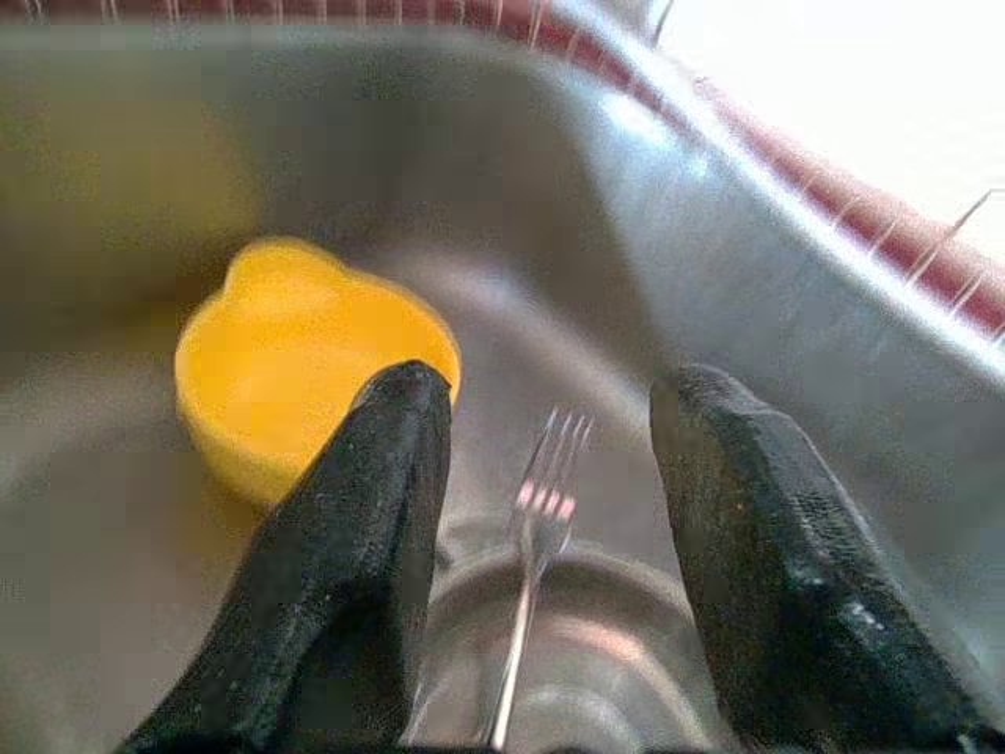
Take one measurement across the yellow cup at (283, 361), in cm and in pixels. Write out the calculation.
True size ≈ 10.5 cm
Endpoints: (184, 419), (404, 291)
Size in the image = sqrt((404 - 184)^2 + (419 - 291)^2) = 255 px
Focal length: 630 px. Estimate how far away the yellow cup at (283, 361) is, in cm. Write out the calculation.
Distance from the camera = focal length * true size / size in the image = 630 * 10.5 / 255 = 25.9 cm
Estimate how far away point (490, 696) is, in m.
0.218
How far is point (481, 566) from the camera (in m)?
0.231
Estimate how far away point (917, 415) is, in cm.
25.6
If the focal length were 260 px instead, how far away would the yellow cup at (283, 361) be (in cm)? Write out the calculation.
Distance from the camera = focal length * true size / size in the image = 260 * 10.5 / 255 = 10.7 cm
